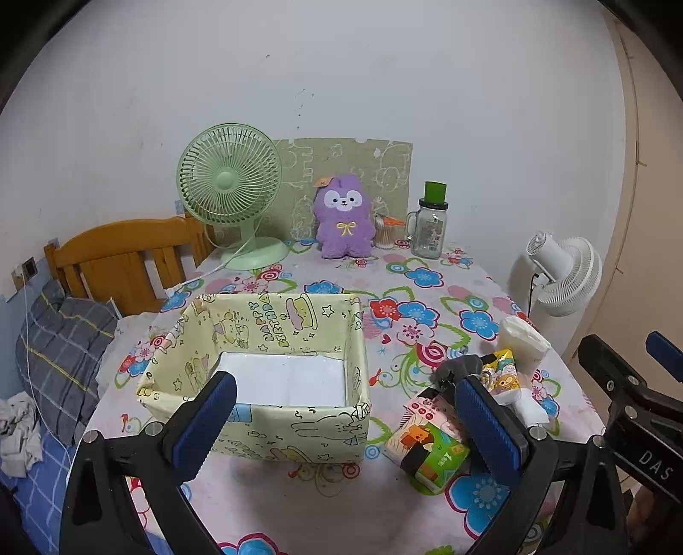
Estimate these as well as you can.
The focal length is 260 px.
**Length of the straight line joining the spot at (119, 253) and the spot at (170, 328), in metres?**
0.583

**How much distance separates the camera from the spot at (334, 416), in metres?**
0.166

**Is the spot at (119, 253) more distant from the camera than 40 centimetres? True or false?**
True

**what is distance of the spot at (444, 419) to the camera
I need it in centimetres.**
25.1

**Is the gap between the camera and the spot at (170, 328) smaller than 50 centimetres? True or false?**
True

